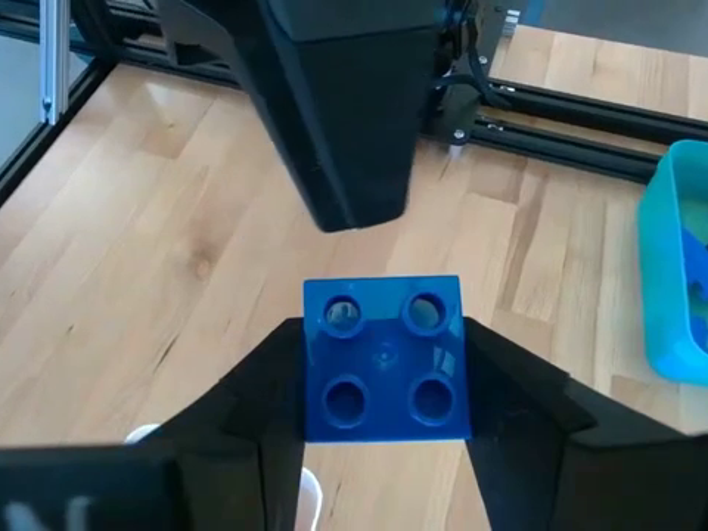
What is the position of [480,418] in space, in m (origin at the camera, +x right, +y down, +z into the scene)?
(0.023, 0.028, 0.089)

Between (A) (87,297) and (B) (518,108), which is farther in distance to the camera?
(B) (518,108)

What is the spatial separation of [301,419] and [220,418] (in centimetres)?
2.5

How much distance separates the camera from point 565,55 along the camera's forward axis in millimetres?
524

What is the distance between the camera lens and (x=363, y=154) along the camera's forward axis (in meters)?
0.10

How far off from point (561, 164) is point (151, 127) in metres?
0.41

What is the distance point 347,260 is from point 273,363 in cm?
33.7

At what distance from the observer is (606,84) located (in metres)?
0.50

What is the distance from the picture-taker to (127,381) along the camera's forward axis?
0.37m

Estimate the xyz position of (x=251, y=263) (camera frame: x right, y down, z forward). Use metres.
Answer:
(-0.090, -0.002, 0.420)

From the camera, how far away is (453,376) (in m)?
0.09

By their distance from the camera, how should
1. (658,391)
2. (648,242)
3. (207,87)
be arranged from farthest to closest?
1. (207,87)
2. (648,242)
3. (658,391)

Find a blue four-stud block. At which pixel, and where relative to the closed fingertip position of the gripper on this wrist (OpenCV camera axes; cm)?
(387,362), offset (-0.1, 0.0, -1.5)

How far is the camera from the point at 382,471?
0.34 metres

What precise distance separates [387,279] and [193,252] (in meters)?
0.36

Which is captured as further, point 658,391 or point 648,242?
point 648,242

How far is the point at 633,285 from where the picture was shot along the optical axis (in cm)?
40.0

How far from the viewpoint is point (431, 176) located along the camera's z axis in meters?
0.46
